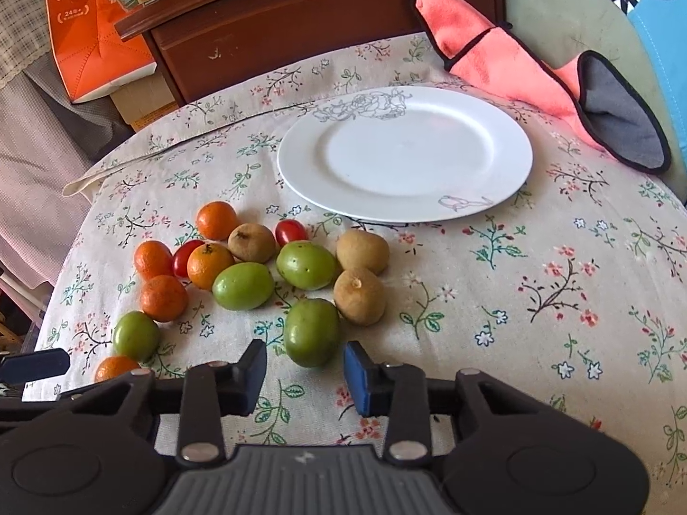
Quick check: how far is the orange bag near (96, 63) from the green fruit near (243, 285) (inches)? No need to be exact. 19
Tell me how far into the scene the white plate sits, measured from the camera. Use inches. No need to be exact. 10
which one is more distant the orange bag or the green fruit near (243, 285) orange bag
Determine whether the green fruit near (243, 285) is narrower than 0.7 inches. no
